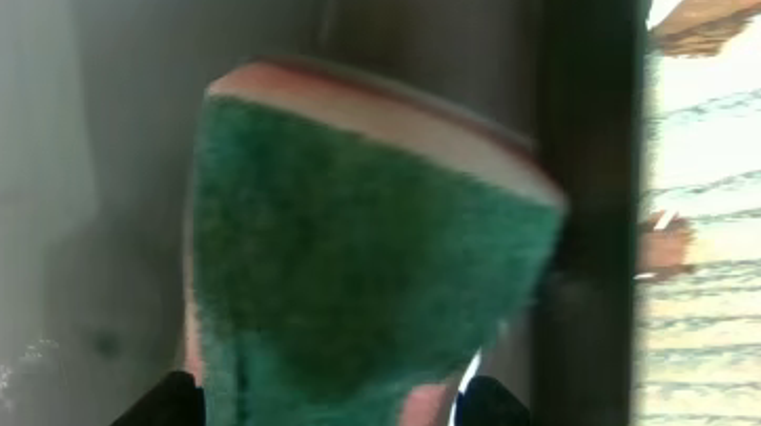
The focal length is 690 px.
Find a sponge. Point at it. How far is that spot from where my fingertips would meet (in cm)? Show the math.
Where the fingertips would meet: pixel (323, 406), depth ≈ 9.5 cm
Sponge: pixel (377, 215), depth ≈ 8.5 cm
Ahead = object depth - fingertip depth = 8.5 - 9.5 = -1.0 cm
Right of the fingertips ≈ 0.7 cm
Down from the fingertips ≈ -2.8 cm
Total distance = √(ahead² + right² + down²) = √((-1.0)² + 0.7² + (-2.8)²) = 3.1 cm
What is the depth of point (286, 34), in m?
0.121
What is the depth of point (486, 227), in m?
0.084
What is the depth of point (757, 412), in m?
0.119
